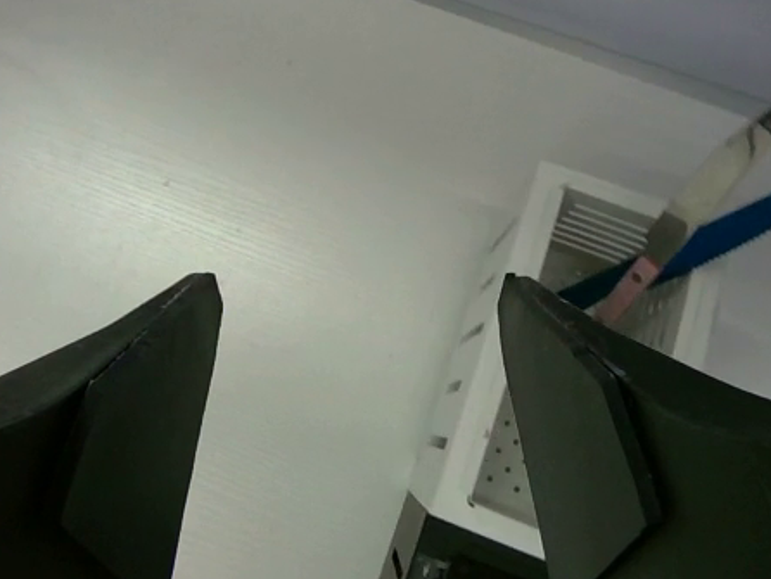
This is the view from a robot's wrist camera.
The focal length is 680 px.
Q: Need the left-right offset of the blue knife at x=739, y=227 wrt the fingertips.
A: Should be 18.7 centimeters right.
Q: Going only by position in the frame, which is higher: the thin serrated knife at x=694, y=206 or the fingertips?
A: The thin serrated knife at x=694, y=206 is higher in the frame.
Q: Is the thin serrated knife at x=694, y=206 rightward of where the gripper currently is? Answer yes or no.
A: Yes.
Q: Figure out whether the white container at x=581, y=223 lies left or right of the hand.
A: It's right for the white container at x=581, y=223.
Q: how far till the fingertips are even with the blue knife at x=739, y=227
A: 12.4 centimeters.
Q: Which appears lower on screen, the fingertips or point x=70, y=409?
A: In the photo, point x=70, y=409 appears lower than the fingertips.
